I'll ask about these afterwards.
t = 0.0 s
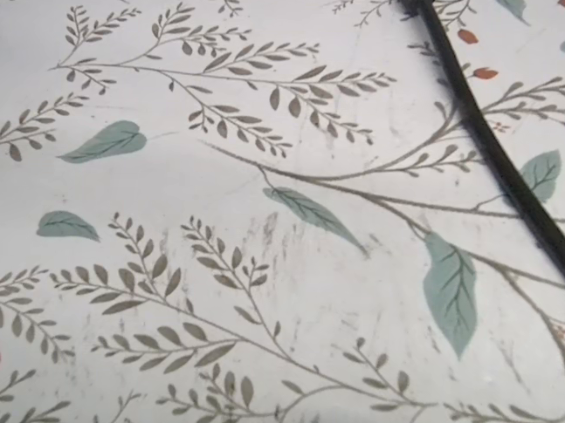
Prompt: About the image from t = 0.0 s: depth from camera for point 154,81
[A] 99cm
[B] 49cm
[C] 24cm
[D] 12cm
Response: [C]

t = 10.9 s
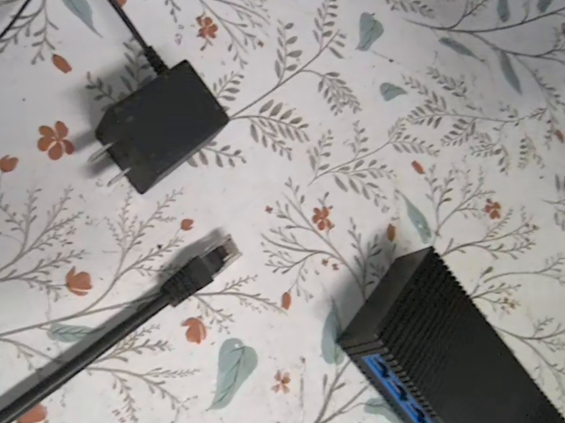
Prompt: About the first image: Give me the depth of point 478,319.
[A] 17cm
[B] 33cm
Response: [A]

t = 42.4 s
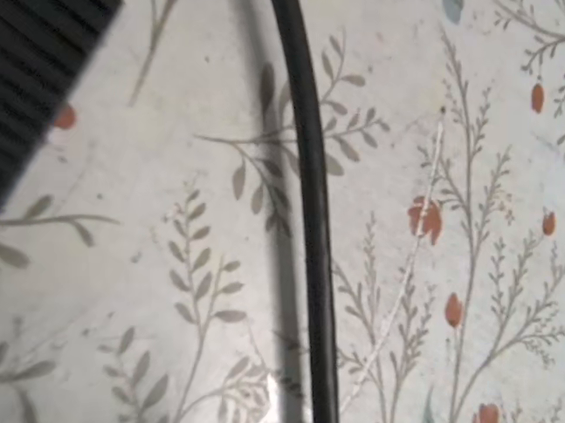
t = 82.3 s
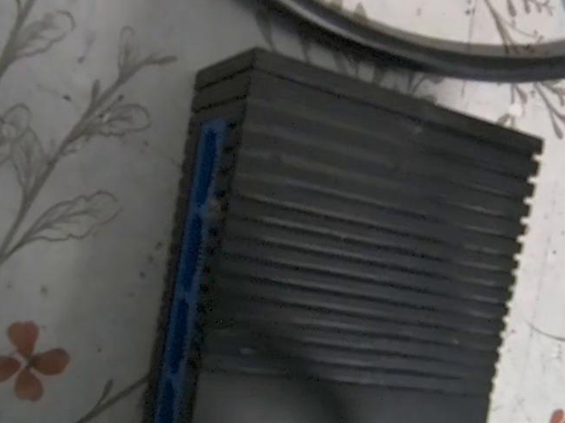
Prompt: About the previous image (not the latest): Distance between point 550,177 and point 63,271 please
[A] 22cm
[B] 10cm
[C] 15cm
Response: [C]

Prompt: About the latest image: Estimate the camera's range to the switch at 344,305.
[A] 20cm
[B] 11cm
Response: [B]

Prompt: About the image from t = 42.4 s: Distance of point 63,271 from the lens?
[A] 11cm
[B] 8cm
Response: [A]

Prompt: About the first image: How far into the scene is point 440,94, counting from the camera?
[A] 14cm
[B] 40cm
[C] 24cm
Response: [C]

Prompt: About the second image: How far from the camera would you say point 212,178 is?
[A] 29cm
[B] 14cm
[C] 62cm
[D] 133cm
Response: [A]

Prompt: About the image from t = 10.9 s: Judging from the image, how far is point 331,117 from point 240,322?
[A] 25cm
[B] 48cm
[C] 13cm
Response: [C]

